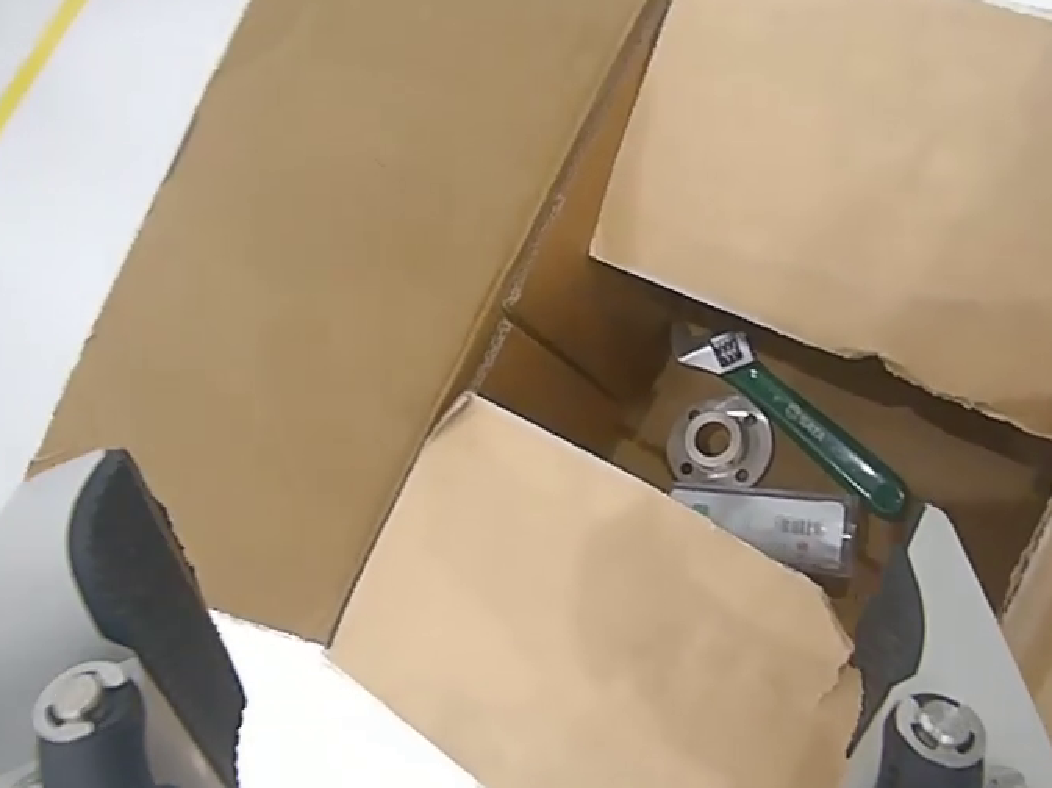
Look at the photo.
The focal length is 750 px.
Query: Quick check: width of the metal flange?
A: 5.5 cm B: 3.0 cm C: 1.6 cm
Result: A: 5.5 cm
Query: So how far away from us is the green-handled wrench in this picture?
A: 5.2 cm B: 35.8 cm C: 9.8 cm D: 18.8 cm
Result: B: 35.8 cm
